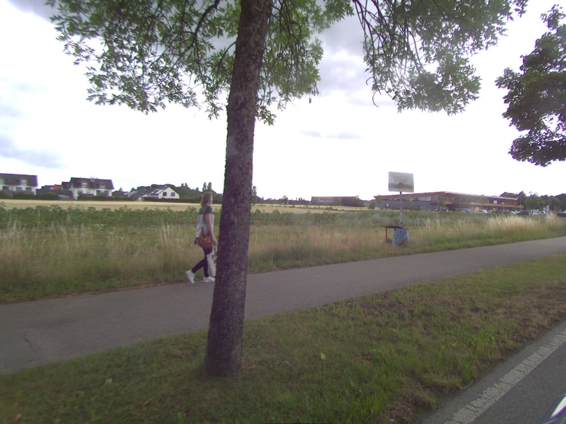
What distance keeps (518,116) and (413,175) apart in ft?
12.3

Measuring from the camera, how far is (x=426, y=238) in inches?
522

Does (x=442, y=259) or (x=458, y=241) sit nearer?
(x=442, y=259)

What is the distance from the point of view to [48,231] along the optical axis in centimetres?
1730

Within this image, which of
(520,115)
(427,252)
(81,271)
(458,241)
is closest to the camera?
(81,271)

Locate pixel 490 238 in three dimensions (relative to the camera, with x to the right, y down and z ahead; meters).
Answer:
(9.10, 1.11, 15.03)

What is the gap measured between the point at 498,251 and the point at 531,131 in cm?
398

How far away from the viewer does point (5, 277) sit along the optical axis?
20.0ft

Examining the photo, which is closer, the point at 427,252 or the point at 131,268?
the point at 131,268

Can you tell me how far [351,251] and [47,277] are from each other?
7433mm

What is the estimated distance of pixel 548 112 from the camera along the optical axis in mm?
10664

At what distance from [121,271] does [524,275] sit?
8320 millimetres

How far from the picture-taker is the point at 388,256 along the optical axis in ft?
35.1

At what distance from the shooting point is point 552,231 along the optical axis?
20.5 m

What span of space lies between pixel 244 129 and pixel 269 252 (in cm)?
650

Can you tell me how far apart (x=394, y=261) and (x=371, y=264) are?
98 centimetres

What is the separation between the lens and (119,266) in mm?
7031

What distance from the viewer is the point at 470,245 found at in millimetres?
13698

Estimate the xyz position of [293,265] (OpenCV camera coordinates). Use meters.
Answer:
(0.27, 1.27, 8.75)

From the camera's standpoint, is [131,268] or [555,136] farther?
[555,136]

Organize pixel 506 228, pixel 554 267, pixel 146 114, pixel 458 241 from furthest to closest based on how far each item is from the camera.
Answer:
pixel 506 228 → pixel 458 241 → pixel 554 267 → pixel 146 114

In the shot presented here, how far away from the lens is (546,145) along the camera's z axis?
10.2 m

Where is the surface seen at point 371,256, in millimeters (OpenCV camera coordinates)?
(2673, 1277, 10409)
